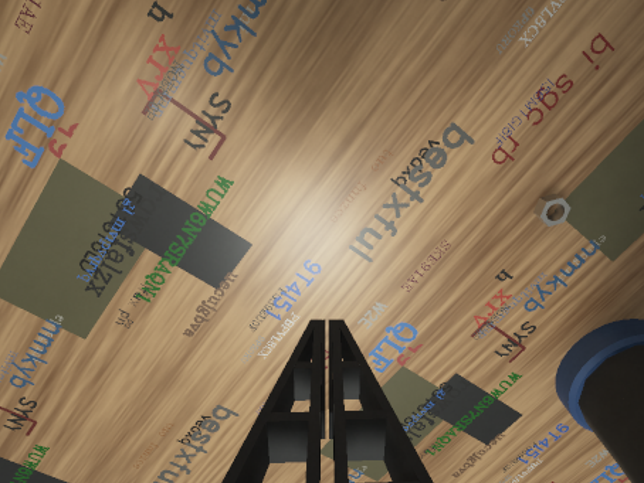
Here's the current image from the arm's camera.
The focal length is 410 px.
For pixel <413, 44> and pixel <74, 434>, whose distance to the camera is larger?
Pixel <74, 434>.
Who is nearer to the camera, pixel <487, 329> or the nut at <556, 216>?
The nut at <556, 216>.
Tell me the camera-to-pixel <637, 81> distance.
0.210 meters.
